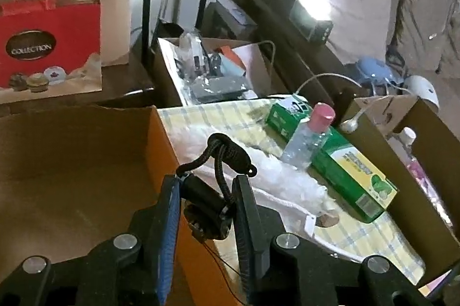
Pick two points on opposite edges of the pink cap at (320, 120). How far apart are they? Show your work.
True size ≈ 3.5 cm
Endpoints: (314, 132), (328, 105)
Size in the image = √((328 − 314)² + (132 − 105)²) = 30 px
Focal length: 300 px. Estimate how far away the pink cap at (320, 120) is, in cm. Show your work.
Distance = focal length × true size / size in the image = 300 × 3.5 / 30 = 35.0 cm
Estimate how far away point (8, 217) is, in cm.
27.6
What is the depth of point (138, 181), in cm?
35.3
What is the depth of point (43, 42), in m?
0.570
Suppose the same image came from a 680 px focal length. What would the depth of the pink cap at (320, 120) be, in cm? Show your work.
Distance = focal length × true size / size in the image = 680 × 3.5 / 30 = 79.3 cm
